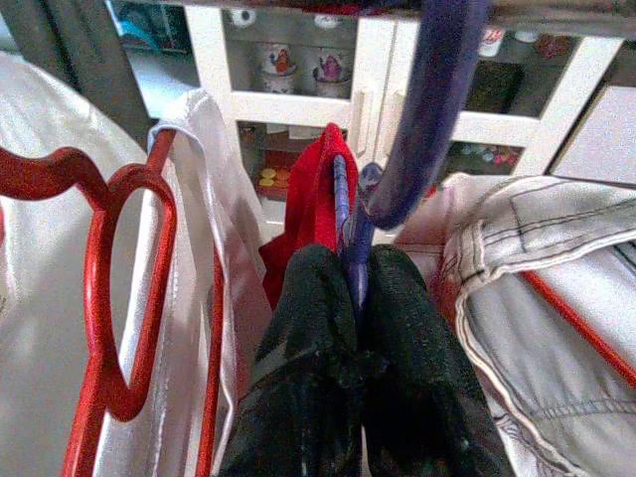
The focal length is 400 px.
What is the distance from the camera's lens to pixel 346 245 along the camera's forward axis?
0.264 feet

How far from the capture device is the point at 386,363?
6.2 cm

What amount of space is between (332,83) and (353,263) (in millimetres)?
859

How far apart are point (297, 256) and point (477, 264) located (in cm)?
13.6

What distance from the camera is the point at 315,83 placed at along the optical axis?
2.951 ft

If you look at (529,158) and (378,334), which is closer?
(378,334)

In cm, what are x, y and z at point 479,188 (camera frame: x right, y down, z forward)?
(9.5, -2.7, 23.7)

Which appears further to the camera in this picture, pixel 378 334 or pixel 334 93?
pixel 334 93

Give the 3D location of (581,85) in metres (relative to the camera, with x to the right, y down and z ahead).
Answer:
(0.441, -0.248, 0.667)

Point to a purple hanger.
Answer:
(418, 130)

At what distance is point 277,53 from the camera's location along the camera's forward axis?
85.9cm

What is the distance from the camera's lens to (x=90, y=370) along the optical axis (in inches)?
4.16

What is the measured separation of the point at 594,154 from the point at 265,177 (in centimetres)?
70.0

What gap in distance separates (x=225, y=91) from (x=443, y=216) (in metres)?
0.64

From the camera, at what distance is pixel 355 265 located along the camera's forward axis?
0.260ft

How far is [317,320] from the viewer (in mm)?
63

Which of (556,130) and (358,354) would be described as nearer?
(358,354)

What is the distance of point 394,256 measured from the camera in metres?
0.08
